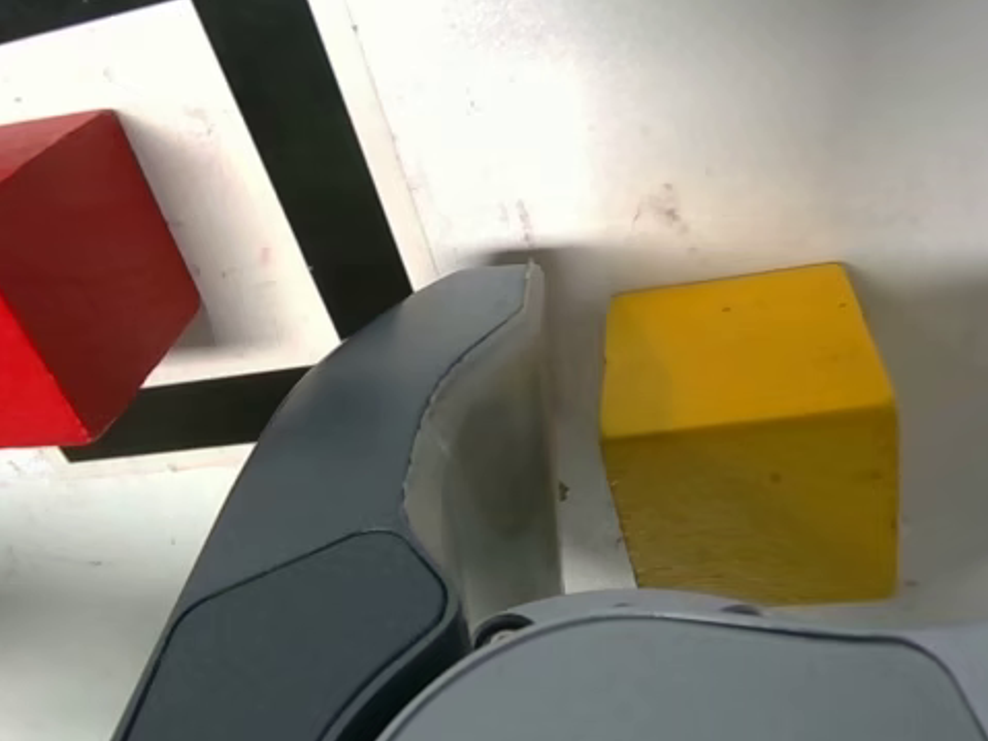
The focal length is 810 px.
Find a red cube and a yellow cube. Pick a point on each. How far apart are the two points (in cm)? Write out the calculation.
Red cube: pixel (11, 275), depth ≈ 11.2 cm
Yellow cube: pixel (749, 430), depth ≈ 10.9 cm
Difference across the image ≈ 10.5 cm
Depth difference = 11.2 - 10.9 = 0.3 cm
Total distance = √(difference across the image² + depth difference²) = √(10.5² + 0.3²) = 10.5 cm
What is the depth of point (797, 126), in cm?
12.4
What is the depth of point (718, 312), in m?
0.131
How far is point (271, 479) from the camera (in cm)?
8.4
